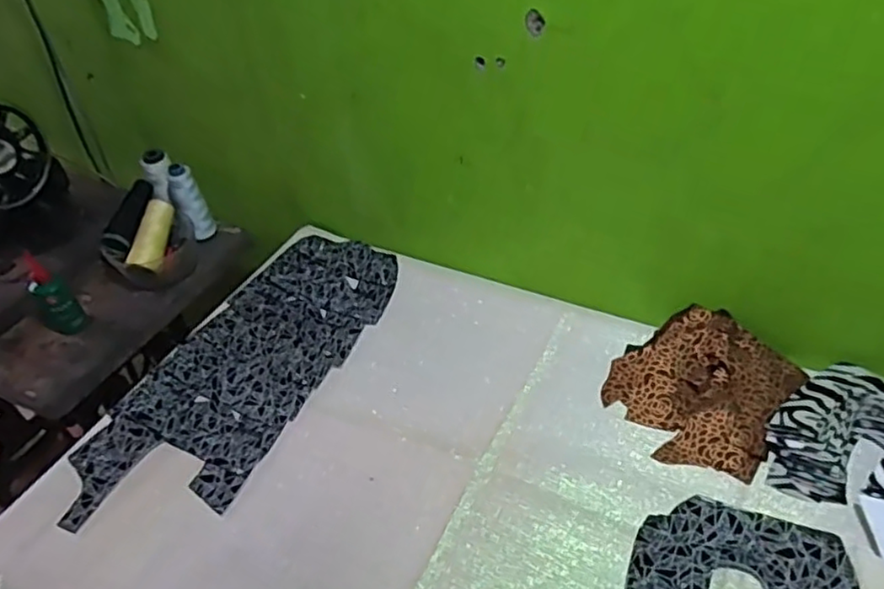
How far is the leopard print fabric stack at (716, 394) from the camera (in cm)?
73.7
